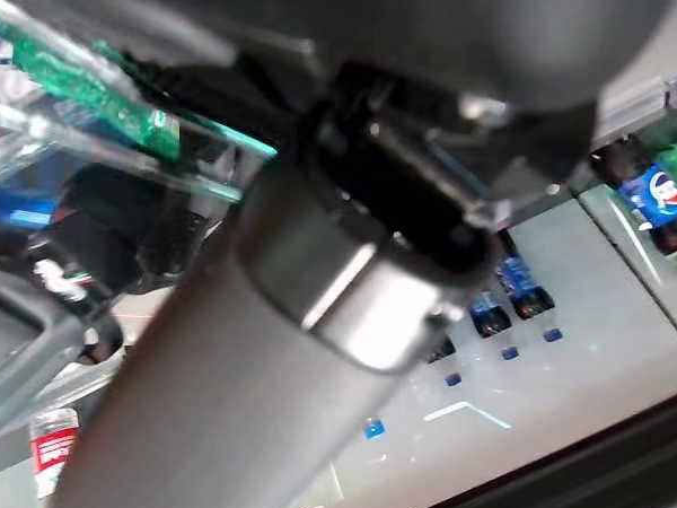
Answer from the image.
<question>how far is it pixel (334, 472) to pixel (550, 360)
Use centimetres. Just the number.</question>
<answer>46</answer>
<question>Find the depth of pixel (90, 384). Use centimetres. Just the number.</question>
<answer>48</answer>
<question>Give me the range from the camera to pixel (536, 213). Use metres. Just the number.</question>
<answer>0.68</answer>
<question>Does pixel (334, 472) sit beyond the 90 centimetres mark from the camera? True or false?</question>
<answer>False</answer>
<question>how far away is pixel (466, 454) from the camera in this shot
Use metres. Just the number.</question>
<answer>0.60</answer>
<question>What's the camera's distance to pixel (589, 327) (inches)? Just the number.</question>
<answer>24</answer>
